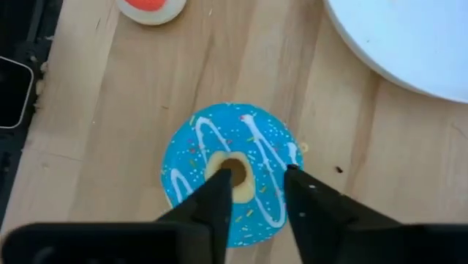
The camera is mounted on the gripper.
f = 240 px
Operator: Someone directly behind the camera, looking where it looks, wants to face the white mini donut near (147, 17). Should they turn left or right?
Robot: left
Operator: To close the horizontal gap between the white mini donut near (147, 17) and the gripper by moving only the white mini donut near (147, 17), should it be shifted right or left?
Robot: right
